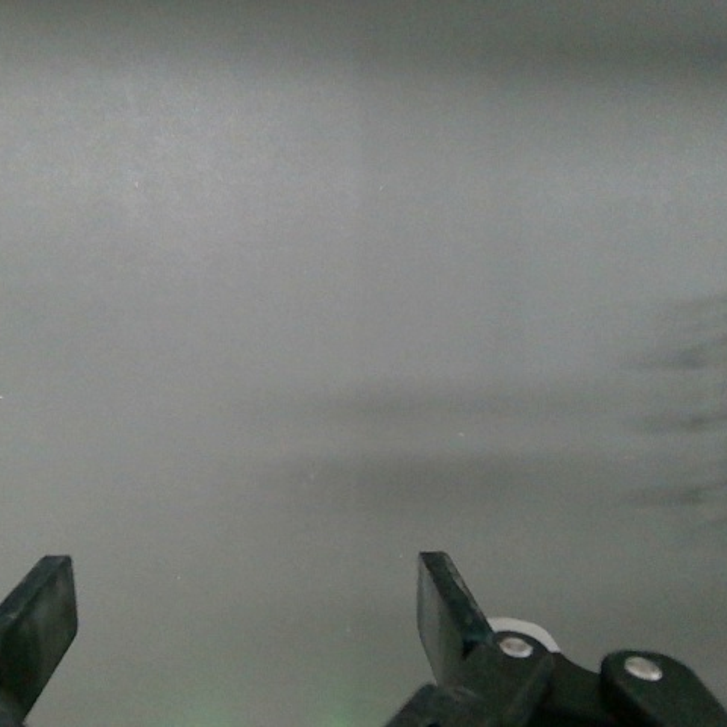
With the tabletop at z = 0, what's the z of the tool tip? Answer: 42.4 cm
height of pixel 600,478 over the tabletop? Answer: 0.0 cm
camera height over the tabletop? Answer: 57.3 cm
